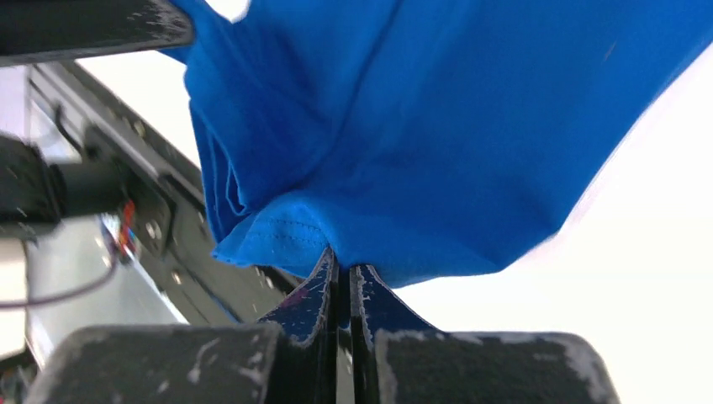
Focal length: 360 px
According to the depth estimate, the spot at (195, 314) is 0.352 m from the camera.
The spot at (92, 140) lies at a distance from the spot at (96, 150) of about 0.017 m.
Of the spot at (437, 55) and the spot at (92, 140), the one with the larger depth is the spot at (92, 140).
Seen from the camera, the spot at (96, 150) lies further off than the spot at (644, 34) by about 0.275 m.
